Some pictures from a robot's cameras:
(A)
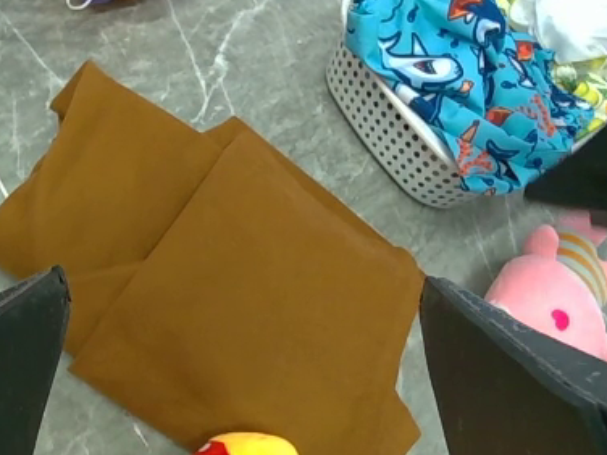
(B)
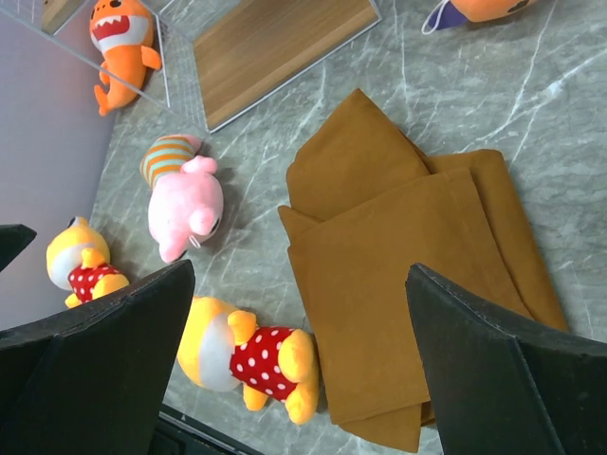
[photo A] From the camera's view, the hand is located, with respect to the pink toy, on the left.
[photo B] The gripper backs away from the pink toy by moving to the right.
